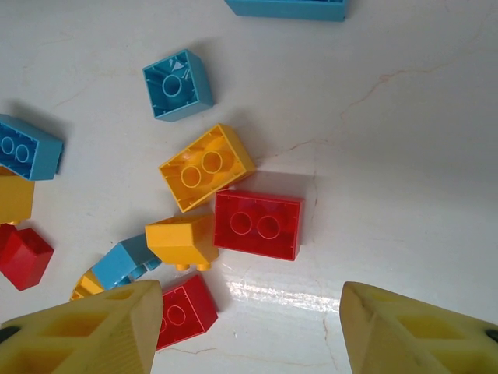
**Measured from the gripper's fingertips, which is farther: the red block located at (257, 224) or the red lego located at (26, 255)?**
the red lego

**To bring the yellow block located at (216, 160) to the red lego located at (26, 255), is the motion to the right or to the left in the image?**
left

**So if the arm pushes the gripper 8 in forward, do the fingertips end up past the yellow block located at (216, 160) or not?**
yes

